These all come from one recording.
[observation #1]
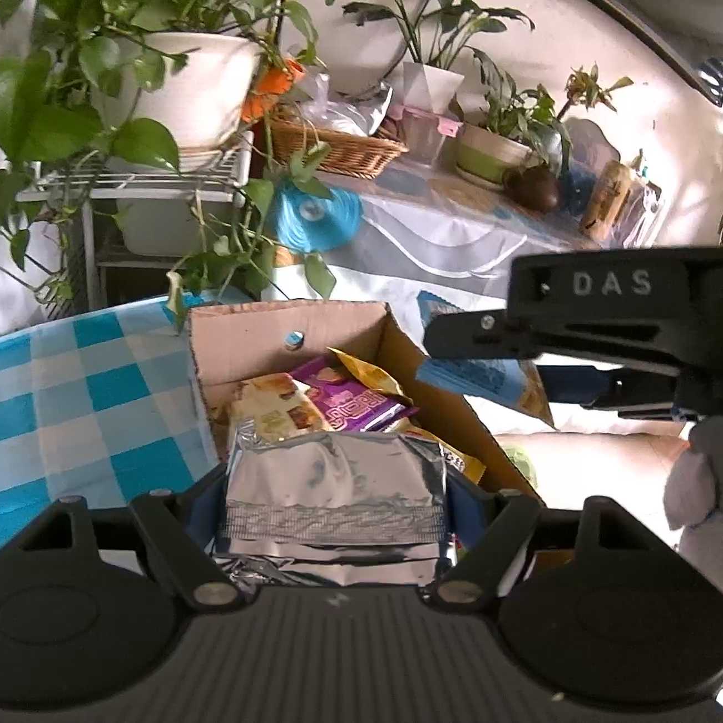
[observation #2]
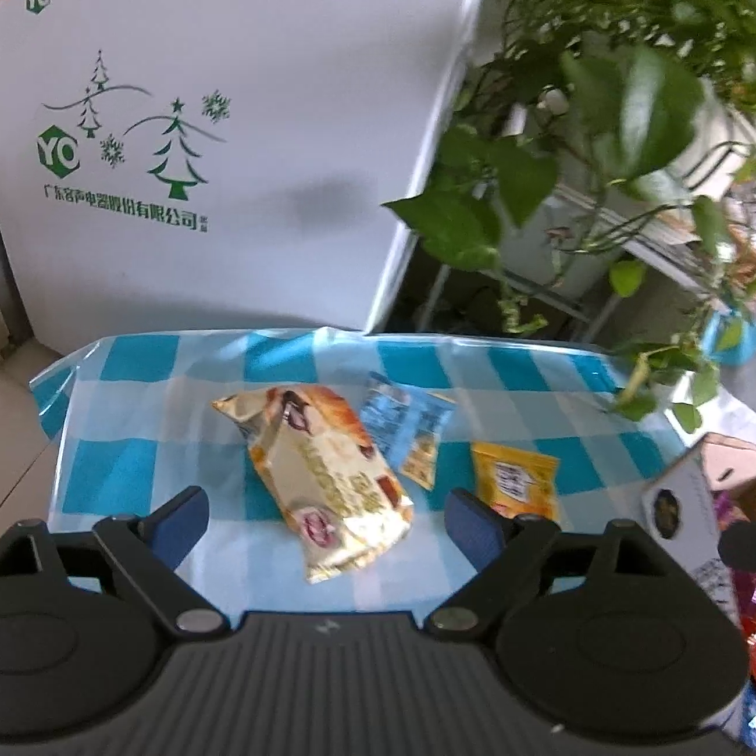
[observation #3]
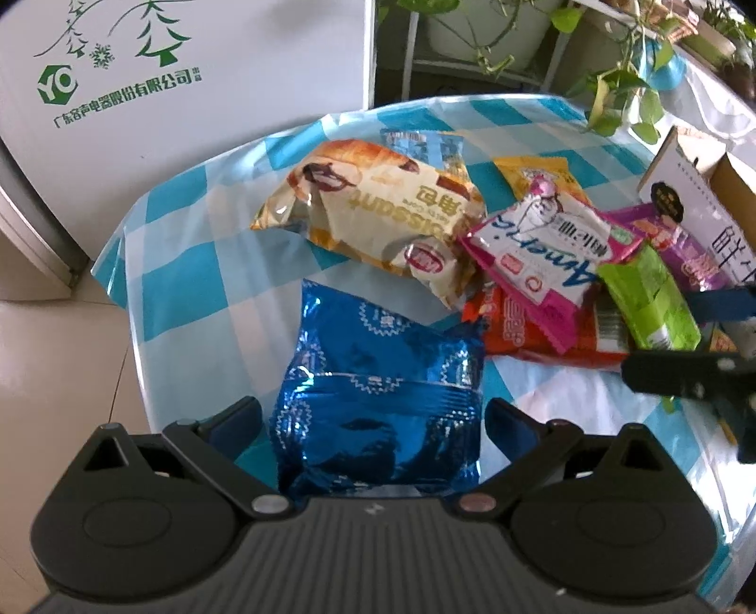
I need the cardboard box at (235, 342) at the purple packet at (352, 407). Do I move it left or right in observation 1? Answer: Right.
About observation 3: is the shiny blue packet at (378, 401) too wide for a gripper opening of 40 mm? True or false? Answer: True.
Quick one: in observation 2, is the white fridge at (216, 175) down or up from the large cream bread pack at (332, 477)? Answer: Up.
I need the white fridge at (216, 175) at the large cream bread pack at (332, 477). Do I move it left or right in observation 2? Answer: Right.
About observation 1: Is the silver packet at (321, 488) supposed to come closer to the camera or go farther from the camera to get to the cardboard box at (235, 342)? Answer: Farther.
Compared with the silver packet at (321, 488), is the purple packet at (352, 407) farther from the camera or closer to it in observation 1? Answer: Farther.
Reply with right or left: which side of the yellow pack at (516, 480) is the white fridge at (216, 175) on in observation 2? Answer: Left.
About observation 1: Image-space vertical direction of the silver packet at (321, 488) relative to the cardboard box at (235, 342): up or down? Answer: Down.
